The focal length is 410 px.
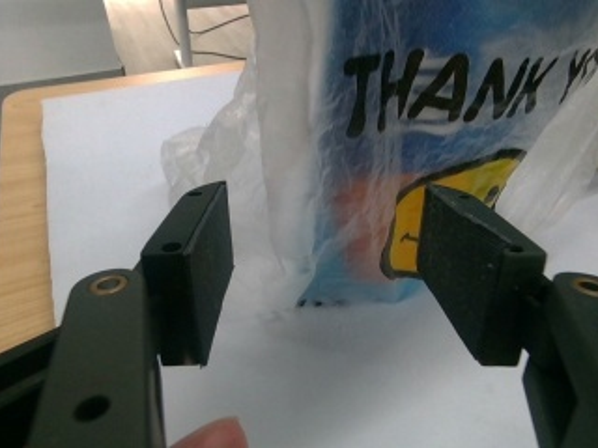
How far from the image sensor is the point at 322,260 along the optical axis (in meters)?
0.21

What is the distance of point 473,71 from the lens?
166mm

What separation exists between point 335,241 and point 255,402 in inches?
3.84

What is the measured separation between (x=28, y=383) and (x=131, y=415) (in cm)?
2.9

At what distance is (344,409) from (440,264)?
144 mm

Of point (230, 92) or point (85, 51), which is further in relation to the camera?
point (85, 51)

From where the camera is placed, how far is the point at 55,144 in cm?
35.6

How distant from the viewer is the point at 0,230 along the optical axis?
30.6cm

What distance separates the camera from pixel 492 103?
0.598 ft

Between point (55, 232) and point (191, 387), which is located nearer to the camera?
point (191, 387)

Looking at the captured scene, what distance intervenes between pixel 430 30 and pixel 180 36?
5.789 feet

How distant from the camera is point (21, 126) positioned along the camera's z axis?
398 millimetres

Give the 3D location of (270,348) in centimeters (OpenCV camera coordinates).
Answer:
(-1.7, 7.3, 23.8)

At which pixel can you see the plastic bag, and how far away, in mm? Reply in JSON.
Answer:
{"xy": [427, 122], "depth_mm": 174}

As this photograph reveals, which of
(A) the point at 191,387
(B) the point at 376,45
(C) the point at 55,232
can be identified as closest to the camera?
(B) the point at 376,45

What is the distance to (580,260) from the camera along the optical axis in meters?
0.31

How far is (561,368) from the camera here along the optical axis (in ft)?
0.24

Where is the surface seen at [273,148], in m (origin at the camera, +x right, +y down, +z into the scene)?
(-0.010, -0.031, 0.164)
